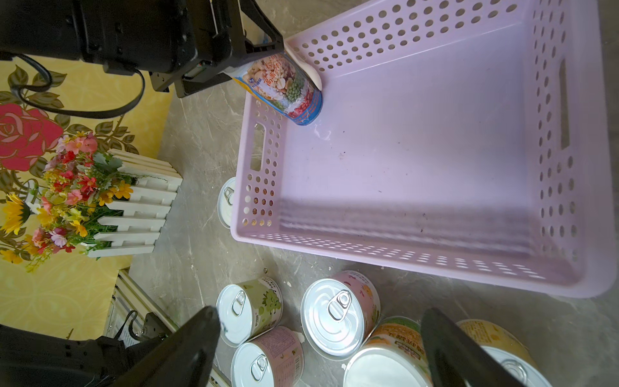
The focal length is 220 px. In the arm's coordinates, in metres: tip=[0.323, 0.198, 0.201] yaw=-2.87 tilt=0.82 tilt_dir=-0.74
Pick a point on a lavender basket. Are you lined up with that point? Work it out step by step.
Lavender basket: pixel (401, 265)
Going straight down, the gripper lands at: (398, 270)
Error right in the image ≈ 0.018 m
Error up in the image ≈ 0.013 m
Image right, in the arm's axes = (cos(yaw), sin(yaw)) = (cos(-2.87), sin(-2.87)) = (-0.963, -0.268)
Image up, in the arm's axes = (-sin(yaw), cos(yaw)) = (0.268, -0.963)
Move = error right × image right + error up × image up = 0.018 × (-0.963, -0.268) + 0.013 × (0.268, -0.963) = (-0.014, -0.017) m
Goal = tip + move = (0.323, 0.198) + (-0.014, -0.017) = (0.309, 0.181) m
Distance to move = √((-0.014)² + (-0.017)²) = 0.022 m
Lined up (within 0.02 m)? 0.022 ≥ 0.02, so no
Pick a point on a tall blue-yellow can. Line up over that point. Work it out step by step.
Tall blue-yellow can: pixel (287, 90)
Going straight down, the gripper lands at: (398, 270)
Error right in the image ≈ -0.109 m
Error up in the image ≈ 0.214 m
Image right, in the arm's axes = (cos(yaw), sin(yaw)) = (cos(-2.87), sin(-2.87)) = (-0.963, -0.268)
Image up, in the arm's axes = (-sin(yaw), cos(yaw)) = (0.268, -0.963)
Move = error right × image right + error up × image up = -0.109 × (-0.963, -0.268) + 0.214 × (0.268, -0.963) = (0.162, -0.177) m
Goal = tip + move = (0.323, 0.198) + (0.162, -0.177) = (0.485, 0.021) m
Distance to move = √(0.162² + (-0.177)²) = 0.240 m
Lined up already (within 0.02 m)? 0.240 ≥ 0.02, so no
